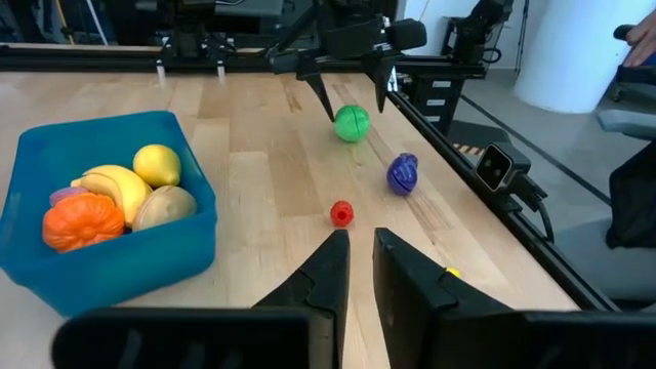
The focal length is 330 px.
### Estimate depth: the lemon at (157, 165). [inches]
12.4

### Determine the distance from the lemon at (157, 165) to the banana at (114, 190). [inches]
1.7

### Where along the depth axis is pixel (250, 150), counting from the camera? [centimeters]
42.3

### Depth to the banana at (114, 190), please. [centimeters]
28.8

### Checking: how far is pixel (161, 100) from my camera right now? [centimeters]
52.0

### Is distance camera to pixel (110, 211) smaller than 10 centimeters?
No

